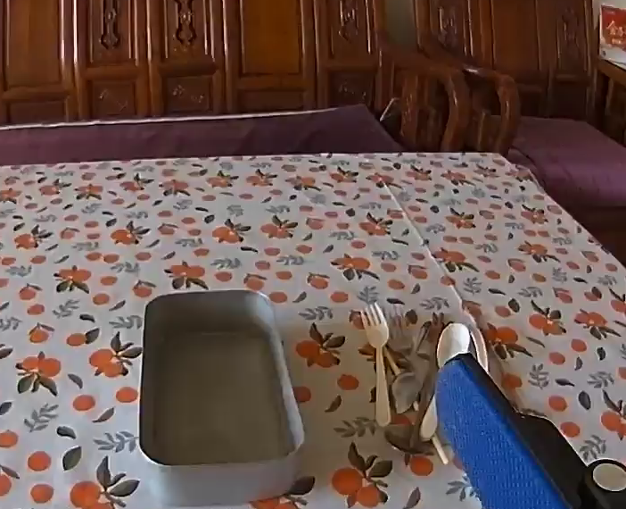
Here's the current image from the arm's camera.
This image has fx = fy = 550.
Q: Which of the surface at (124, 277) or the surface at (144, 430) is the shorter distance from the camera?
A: surface at (144, 430)
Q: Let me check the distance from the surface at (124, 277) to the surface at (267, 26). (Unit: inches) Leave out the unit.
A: 43.5
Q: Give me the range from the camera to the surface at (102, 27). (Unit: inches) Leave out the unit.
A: 55.3
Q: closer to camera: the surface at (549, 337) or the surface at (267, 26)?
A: surface at (549, 337)
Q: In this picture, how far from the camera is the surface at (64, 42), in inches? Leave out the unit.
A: 54.9
